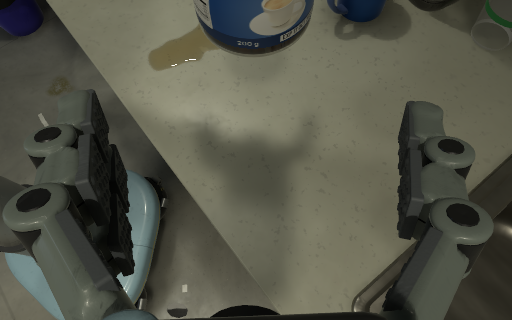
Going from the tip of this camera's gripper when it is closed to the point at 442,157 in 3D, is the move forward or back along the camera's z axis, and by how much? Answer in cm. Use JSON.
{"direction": "back", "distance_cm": 3.6}

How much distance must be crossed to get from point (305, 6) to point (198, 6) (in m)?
0.066

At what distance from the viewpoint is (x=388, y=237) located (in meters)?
0.443

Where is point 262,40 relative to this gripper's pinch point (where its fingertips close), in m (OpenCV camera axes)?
(0.004, -0.061, 0.073)

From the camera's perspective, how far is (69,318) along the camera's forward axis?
0.068m

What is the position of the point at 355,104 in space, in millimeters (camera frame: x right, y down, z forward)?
(147, -82, 517)

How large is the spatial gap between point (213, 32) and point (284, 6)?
50 millimetres

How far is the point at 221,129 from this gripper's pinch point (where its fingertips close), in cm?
37.3

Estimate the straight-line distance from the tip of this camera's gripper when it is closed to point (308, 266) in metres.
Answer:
0.330

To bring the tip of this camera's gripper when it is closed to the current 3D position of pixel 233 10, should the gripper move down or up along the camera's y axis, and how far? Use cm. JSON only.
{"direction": "up", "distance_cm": 7.2}

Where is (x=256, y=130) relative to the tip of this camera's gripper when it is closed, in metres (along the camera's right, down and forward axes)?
(0.001, -0.030, 0.364)

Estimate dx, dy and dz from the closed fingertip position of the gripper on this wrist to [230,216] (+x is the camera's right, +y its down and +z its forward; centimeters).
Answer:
(-3.4, 8.8, 31.8)

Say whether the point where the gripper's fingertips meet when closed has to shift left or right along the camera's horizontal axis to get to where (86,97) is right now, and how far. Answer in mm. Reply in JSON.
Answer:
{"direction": "left", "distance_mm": 61}

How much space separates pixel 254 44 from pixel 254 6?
29mm

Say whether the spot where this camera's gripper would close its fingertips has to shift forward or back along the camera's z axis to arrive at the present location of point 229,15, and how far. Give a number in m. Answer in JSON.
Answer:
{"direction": "forward", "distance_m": 0.057}

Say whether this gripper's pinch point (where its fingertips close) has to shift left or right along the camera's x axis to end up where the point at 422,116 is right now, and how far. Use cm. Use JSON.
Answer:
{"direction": "right", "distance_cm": 6.1}

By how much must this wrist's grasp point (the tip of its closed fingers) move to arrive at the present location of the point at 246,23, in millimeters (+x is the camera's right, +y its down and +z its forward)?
(-5, -67, 60)

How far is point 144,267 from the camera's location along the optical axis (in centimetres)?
109.0

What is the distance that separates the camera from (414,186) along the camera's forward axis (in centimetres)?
10.1

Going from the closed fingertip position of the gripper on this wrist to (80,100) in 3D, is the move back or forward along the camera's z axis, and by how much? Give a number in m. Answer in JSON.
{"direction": "back", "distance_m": 0.021}
